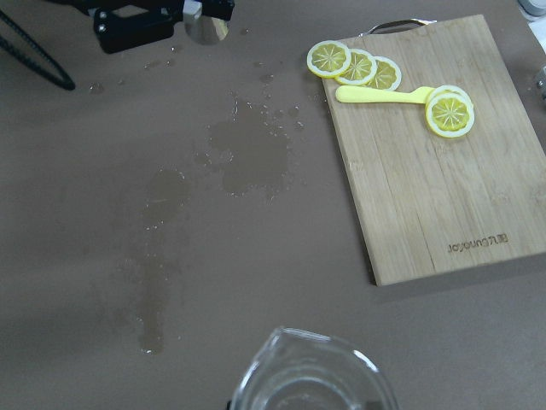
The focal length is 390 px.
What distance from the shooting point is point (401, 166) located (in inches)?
18.83

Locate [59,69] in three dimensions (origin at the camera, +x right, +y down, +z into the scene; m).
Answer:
(-0.303, -0.189, 0.555)

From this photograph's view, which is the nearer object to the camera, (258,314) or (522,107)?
(258,314)

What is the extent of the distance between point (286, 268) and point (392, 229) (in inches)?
5.13

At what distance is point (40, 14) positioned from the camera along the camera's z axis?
23.07 inches

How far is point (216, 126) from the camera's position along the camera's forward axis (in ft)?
1.708

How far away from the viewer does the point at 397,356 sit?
1.406 feet

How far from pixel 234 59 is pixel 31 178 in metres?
0.310

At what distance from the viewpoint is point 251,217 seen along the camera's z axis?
48.1 centimetres

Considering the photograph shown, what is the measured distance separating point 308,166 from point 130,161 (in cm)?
22.8

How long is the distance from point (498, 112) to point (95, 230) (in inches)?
20.57

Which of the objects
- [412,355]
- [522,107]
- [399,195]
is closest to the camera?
[412,355]

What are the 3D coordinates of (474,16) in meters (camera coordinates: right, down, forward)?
(0.277, -0.258, 0.543)

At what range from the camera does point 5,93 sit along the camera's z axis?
0.544 m

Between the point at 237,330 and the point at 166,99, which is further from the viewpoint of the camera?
the point at 166,99

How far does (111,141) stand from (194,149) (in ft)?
0.367

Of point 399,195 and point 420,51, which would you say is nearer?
point 399,195

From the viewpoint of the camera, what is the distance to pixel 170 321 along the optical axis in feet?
1.460

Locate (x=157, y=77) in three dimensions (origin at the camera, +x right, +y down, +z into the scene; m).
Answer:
(-0.162, -0.175, 0.546)

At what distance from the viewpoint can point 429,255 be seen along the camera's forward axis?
0.444 metres

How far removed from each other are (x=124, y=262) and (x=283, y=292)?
0.629 ft

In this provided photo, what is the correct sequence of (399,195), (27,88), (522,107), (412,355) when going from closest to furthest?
(412,355) → (399,195) → (522,107) → (27,88)

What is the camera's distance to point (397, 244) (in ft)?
1.475
